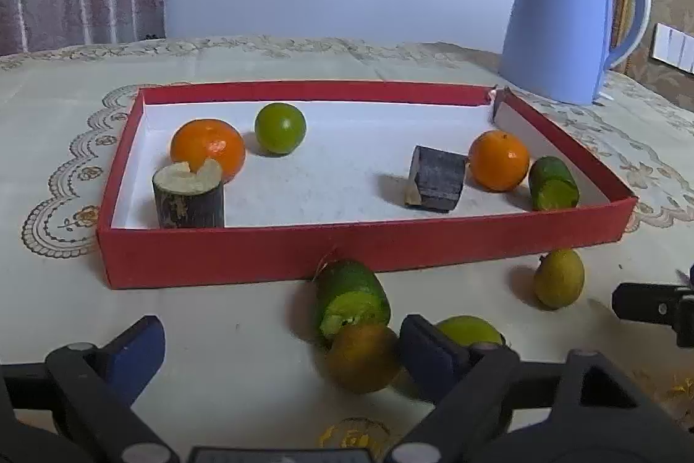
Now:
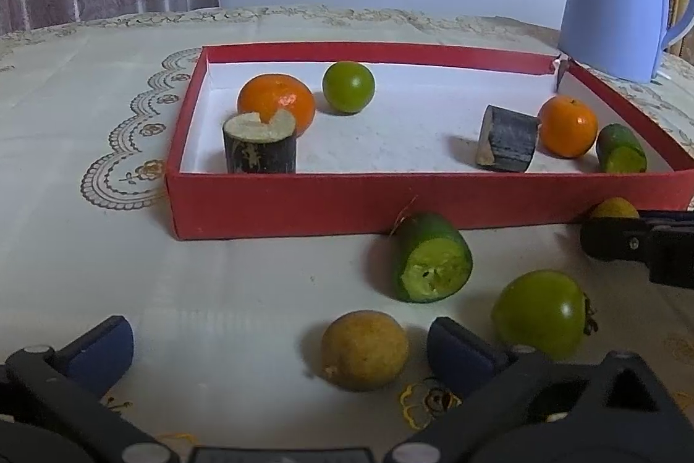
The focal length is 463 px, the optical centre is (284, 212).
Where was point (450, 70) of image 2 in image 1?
[383, 105]
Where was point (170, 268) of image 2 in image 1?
[104, 318]
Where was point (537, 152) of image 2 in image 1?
[468, 187]
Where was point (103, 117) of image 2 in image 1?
[43, 160]
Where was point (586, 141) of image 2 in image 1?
[517, 174]
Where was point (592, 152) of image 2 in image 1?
[524, 184]
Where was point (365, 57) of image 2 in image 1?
[299, 95]
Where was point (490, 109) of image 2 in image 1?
[418, 149]
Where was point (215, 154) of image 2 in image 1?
[148, 201]
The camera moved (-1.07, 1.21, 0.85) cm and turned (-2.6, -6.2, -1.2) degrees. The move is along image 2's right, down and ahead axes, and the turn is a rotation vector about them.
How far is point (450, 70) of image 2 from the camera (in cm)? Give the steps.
Same point in image 1: (383, 105)
Lens distortion: too large to triangulate
Depth ≈ 33.7 cm
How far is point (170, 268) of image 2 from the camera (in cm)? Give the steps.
Same point in image 1: (104, 318)
Lens distortion: too large to triangulate
Depth ≈ 18.2 cm
